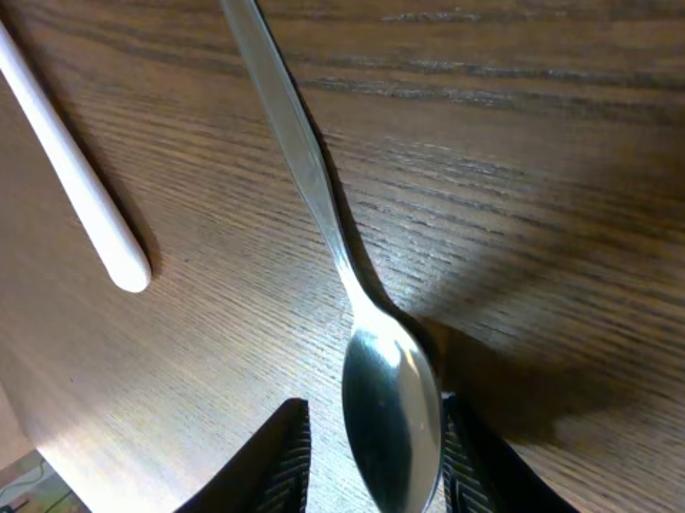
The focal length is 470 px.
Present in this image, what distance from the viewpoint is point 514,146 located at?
0.07 metres

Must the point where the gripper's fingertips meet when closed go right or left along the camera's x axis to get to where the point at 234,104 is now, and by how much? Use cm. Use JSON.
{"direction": "left", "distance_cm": 3.0}

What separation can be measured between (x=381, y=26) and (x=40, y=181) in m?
0.18

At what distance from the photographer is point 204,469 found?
0.20 metres

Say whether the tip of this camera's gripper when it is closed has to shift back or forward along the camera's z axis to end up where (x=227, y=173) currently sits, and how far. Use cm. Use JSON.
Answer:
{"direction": "forward", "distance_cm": 1.9}

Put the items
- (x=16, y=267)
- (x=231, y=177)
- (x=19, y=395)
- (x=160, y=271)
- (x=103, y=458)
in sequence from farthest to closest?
(x=19, y=395), (x=103, y=458), (x=16, y=267), (x=160, y=271), (x=231, y=177)

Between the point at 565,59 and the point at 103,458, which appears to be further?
the point at 103,458

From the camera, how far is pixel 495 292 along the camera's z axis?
0.254ft

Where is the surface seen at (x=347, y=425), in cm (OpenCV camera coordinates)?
(0.1, 4.0, 11.1)

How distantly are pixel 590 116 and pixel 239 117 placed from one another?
7.3 centimetres

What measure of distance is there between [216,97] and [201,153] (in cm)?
1.6

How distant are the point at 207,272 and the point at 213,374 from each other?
0.04 meters

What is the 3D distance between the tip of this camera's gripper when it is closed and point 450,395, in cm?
1.6

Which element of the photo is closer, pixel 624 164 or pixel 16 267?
pixel 624 164

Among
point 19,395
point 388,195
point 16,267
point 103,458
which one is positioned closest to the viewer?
point 388,195

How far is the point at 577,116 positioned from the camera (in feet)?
0.20

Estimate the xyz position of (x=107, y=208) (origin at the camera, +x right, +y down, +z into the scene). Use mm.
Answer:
(-74, -15, 154)

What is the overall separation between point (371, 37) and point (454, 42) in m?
0.01

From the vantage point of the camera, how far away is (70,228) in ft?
0.65

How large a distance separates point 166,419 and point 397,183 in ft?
0.57

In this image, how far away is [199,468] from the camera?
8.06 inches

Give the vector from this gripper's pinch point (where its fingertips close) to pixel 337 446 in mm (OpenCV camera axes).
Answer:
(-8, 18, 33)

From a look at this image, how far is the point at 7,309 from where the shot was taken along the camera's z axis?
33.0 centimetres

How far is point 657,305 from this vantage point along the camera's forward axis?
61mm

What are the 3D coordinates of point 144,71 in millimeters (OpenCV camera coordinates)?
(-50, -47, 121)

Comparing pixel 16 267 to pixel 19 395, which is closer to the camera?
pixel 16 267

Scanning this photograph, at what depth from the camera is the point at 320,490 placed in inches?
5.62
